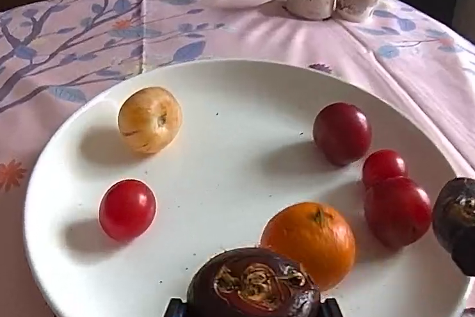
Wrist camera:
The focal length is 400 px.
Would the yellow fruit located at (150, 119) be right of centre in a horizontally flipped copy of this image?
Yes.
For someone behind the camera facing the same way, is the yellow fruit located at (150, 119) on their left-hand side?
Yes.
